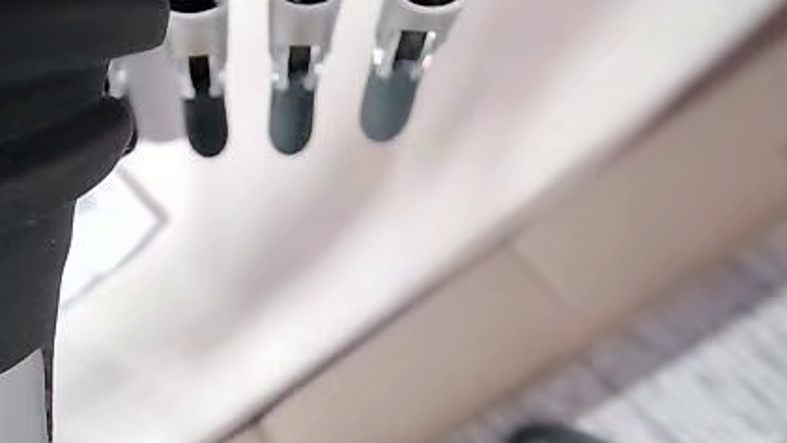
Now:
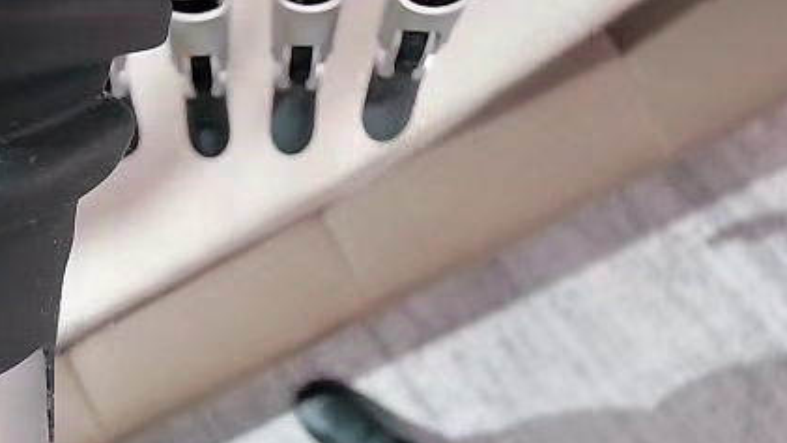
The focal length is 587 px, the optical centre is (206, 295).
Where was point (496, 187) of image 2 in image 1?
[720, 178]
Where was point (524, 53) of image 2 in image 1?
[722, 27]
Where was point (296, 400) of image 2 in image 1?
out of view
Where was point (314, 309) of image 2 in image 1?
[521, 346]
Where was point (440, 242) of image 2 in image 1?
[662, 250]
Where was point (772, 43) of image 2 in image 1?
out of view
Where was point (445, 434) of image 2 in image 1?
out of view
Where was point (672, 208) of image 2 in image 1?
out of view
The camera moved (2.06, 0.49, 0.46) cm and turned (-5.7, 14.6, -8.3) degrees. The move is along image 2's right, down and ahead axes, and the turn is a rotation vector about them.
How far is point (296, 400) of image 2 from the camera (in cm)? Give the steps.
Match in image 1: out of view, so can't triangulate
Depth by eye ~ 64.8 cm
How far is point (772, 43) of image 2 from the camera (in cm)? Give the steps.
Match in image 1: out of view, so can't triangulate
Depth by eye ~ 41.8 cm
